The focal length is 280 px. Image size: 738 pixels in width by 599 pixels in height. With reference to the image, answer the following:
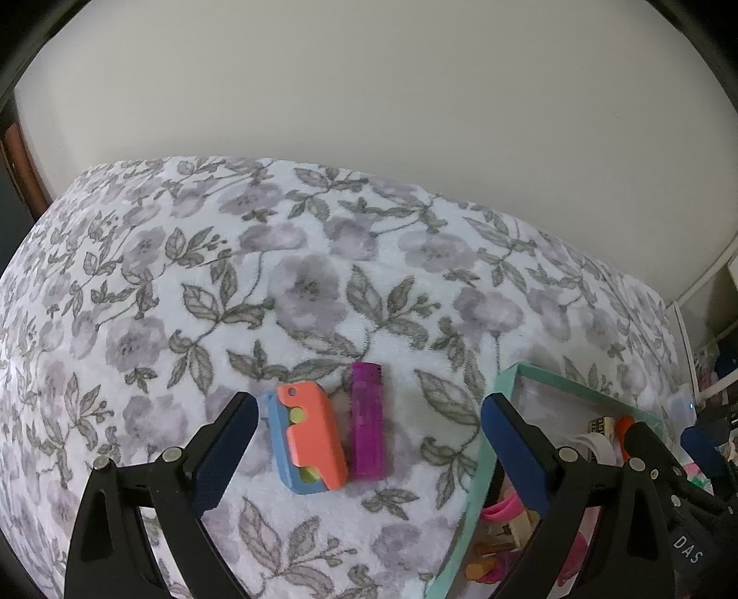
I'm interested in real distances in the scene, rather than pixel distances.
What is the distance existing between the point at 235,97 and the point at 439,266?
0.360m

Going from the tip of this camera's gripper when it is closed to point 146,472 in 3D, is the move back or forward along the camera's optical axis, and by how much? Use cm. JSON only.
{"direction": "back", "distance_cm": 7.8}

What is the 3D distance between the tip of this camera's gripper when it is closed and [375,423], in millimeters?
56

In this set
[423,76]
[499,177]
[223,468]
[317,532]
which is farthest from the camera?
[499,177]

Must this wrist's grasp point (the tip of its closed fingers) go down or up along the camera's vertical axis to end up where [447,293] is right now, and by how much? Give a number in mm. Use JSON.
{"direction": "up", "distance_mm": 55}

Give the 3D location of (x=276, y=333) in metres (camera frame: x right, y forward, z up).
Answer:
(-0.069, 0.207, -0.013)

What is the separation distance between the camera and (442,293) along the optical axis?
23.6 centimetres

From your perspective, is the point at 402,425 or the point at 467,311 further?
the point at 467,311

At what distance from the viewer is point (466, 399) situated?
19.6 centimetres

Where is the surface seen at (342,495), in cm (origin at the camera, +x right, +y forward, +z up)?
(-1.6, 15.6, -11.5)

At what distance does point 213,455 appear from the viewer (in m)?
0.071

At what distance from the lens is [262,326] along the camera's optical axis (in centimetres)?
20.9

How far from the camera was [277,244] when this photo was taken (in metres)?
0.252

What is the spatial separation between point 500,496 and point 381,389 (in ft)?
0.370

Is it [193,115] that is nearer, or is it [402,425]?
[402,425]

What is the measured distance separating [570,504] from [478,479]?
131 millimetres

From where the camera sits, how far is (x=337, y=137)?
12.12 inches

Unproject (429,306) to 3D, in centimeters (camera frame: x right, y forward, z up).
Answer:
(5.1, 23.2, 0.9)

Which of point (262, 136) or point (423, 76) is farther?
point (262, 136)

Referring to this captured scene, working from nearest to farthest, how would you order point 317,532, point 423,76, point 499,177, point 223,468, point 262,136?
point 223,468
point 317,532
point 423,76
point 499,177
point 262,136

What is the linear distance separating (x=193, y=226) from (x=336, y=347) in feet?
0.698

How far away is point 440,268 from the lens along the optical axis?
25.5 cm

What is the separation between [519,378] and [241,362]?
0.694 ft

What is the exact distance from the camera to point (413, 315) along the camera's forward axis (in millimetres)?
227

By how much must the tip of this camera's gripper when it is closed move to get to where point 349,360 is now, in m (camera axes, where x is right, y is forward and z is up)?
(-0.013, 0.073, 0.003)

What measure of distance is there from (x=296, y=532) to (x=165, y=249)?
0.286m

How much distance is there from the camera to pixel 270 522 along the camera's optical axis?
0.140 m
